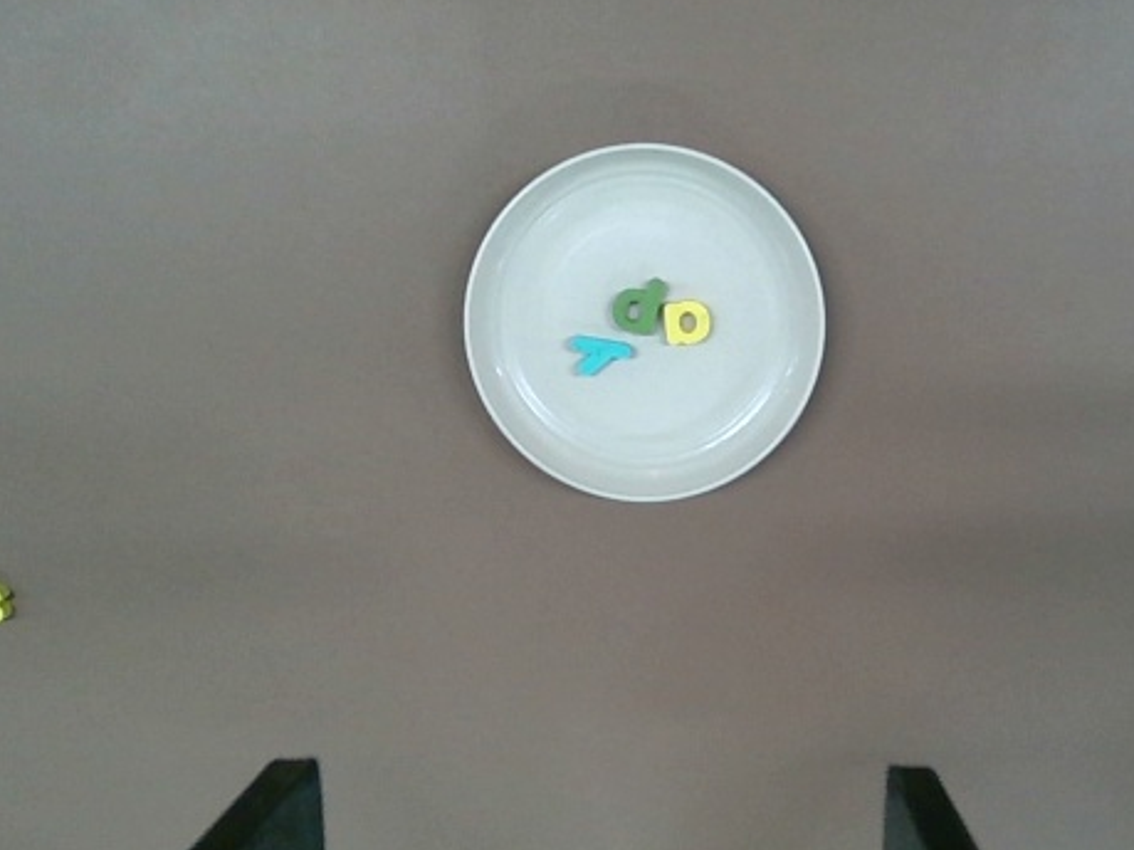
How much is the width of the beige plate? ~0.199 m
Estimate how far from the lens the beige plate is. ~0.552 m
